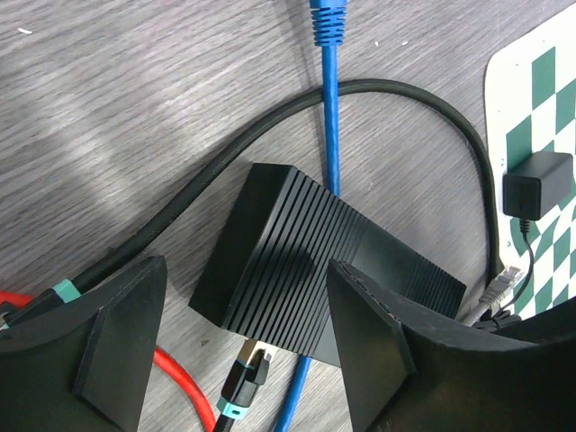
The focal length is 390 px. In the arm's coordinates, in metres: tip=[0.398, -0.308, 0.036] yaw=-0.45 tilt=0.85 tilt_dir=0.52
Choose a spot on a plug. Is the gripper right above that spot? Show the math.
Plug: at (539, 182)
Going straight down, the gripper lands at: (243, 264)
Offset right in the image ≈ 0.237 m
Offset up in the image ≈ 0.018 m
Image right, in the arm's axes = (cos(yaw), sin(yaw)) = (cos(-0.45), sin(-0.45)) = (0.900, -0.435)
Image up, in the arm's axes = (-sin(yaw), cos(yaw)) = (0.435, 0.900)
Move = offset right * image right + offset up * image up = 0.237 * (0.900, -0.435) + 0.018 * (0.435, 0.900) = (0.221, -0.087) m
Target = tip + move = (0.398, -0.308) + (0.221, -0.087) = (0.619, -0.395) m
Distance to move = sqrt(0.221^2 + (-0.087)^2) = 0.238 m
Lined up (within 0.02 m)? 0.238 >= 0.02, so no
